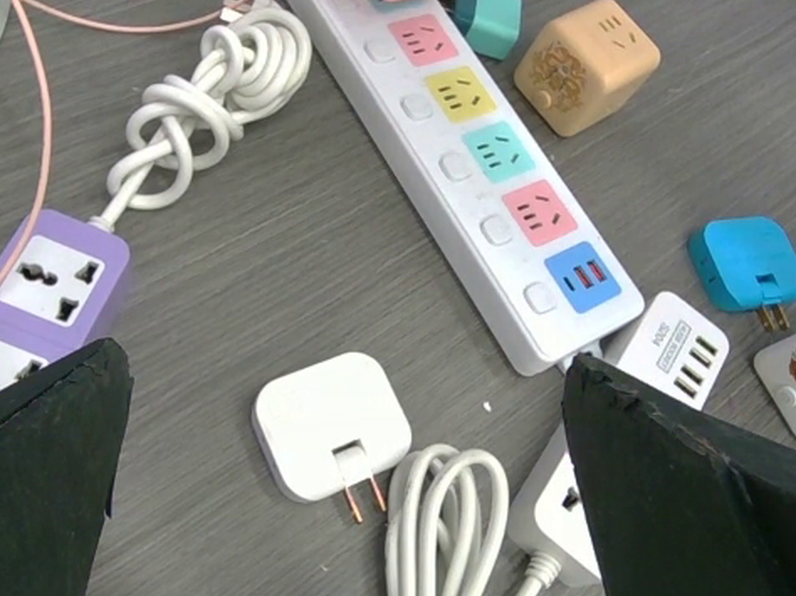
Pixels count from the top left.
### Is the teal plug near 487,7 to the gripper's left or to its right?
right

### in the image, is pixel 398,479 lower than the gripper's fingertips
yes

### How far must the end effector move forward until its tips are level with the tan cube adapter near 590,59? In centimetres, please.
28.3 centimetres

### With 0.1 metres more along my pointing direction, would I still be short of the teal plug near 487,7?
yes

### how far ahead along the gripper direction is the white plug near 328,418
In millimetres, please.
81 millimetres

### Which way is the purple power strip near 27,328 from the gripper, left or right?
left

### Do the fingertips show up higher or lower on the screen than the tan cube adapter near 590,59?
lower

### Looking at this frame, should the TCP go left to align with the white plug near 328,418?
yes

